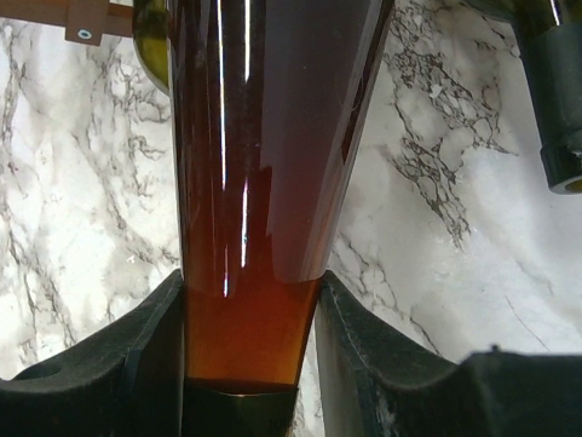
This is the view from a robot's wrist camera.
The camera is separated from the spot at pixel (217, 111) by 11.0 cm.
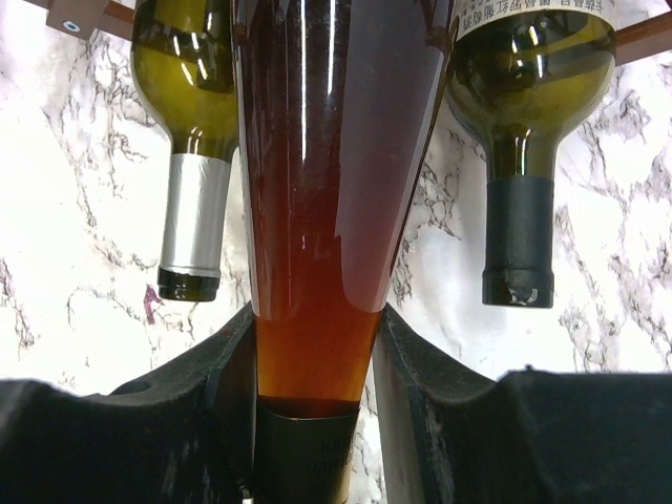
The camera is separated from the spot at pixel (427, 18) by 10.1 cm.
